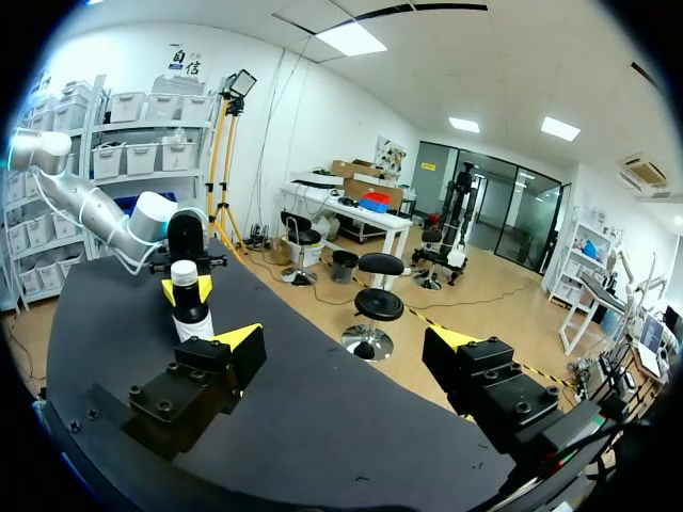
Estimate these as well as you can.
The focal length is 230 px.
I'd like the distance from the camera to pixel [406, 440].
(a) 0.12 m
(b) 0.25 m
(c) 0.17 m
(b)
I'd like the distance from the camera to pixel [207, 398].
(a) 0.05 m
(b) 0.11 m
(a)
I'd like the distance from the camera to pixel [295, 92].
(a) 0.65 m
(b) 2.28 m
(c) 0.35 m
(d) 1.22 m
(b)
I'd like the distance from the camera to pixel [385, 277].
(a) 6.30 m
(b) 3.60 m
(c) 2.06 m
(c)
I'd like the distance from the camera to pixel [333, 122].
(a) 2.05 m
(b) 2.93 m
(b)
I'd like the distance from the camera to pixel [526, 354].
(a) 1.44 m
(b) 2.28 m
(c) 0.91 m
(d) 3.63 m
(a)
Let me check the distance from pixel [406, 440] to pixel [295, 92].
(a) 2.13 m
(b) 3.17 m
(b)
